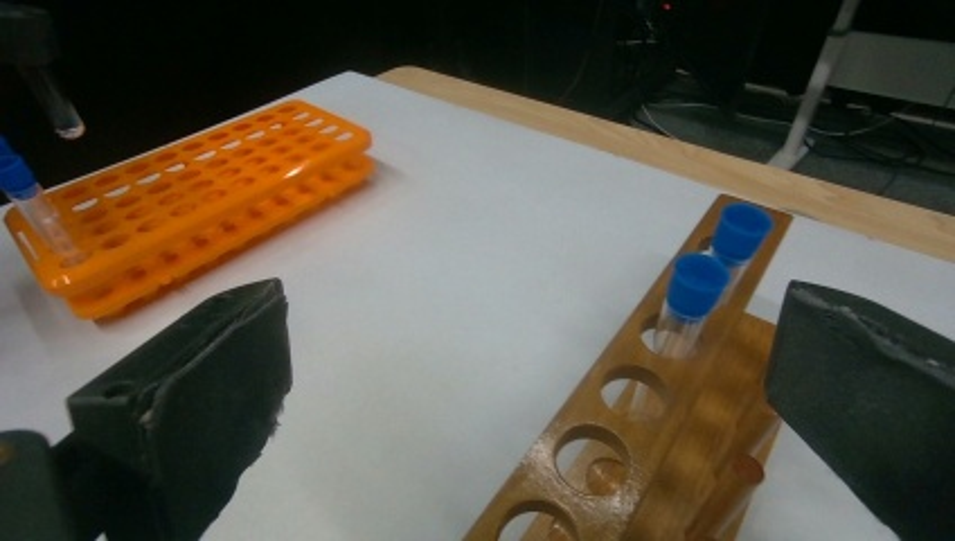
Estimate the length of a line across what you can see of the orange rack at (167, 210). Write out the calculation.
Physical span ≈ 24.0 cm
Edges: (35, 274), (355, 124)
Span in pixels = √((355 − 35)² + (274 − 124)²) = 353 px
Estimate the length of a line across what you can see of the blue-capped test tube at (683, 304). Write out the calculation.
Physical span ≈ 1.3 cm
Edges: (666, 296), (705, 314)
Span in pixels = √((705 − 666)² + (314 − 296)²) = 43 px
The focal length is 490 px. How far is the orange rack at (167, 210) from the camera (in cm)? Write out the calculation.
Depth = focal length × physical span ÷ span in pixels = 490 × 24.0 ÷ 353 = 33.3 cm
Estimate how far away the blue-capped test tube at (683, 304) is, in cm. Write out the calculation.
Depth = focal length × physical span ÷ span in pixels = 490 × 1.3 ÷ 43 = 14.8 cm
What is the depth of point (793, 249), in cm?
33.9
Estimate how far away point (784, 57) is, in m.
1.814
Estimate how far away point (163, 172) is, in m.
0.377
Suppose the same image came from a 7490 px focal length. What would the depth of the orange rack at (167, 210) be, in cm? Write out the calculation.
Depth = focal length × physical span ÷ span in pixels = 7490 × 24.0 ÷ 353 = 509.2 cm
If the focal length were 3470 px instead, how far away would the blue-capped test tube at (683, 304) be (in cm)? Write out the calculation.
Depth = focal length × physical span ÷ span in pixels = 3470 × 1.3 ÷ 43 = 104.9 cm
